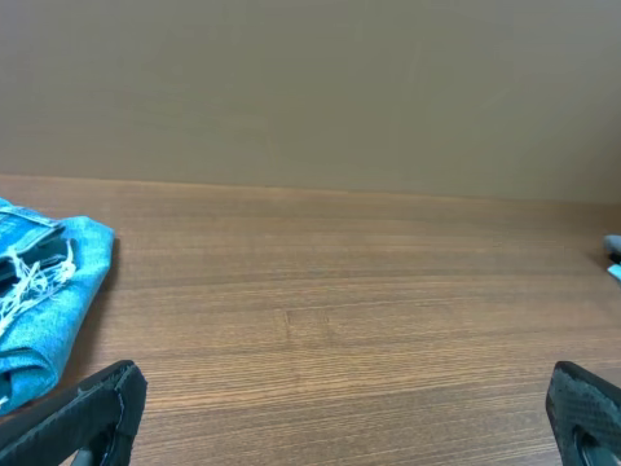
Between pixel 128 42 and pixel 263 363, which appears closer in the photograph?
pixel 263 363

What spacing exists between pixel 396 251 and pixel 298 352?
0.215 m

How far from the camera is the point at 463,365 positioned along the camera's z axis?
1.163 ft

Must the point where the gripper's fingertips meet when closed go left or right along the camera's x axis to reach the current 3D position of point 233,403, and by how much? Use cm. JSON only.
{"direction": "left", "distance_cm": 6.1}

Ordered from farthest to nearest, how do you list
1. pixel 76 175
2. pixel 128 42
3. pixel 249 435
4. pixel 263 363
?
1. pixel 76 175
2. pixel 128 42
3. pixel 263 363
4. pixel 249 435

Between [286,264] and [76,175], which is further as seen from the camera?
[76,175]

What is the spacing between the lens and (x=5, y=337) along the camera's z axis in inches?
10.86

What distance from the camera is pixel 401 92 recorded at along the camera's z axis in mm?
590

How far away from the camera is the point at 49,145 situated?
55.2cm

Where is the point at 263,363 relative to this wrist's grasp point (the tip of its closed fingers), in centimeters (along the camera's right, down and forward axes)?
(-4.4, 6.8, 24.0)

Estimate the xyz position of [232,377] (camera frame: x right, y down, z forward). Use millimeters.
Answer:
(-58, 108, 319)

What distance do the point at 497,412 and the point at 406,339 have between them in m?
0.095

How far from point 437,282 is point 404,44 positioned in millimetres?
323

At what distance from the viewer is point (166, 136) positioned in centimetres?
56.9

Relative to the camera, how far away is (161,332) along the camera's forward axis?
0.351 m

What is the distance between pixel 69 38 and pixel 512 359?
57.9 cm

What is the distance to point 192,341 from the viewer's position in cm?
34.6

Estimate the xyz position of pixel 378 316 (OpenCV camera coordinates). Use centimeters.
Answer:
(6.6, 8.0, 40.0)

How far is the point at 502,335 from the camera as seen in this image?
395 millimetres

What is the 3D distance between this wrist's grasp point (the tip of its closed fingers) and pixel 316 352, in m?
0.264

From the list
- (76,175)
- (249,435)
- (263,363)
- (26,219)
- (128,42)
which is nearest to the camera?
(249,435)

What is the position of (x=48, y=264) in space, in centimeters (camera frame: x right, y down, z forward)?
(-21.2, 2.6, 36.0)

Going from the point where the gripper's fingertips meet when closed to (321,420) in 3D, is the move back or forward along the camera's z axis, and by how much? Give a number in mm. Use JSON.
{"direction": "forward", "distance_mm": 199}

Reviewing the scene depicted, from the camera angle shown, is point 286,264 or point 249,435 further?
point 286,264

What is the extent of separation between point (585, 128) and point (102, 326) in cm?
75.9

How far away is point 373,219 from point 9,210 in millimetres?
396

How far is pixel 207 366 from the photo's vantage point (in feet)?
1.068
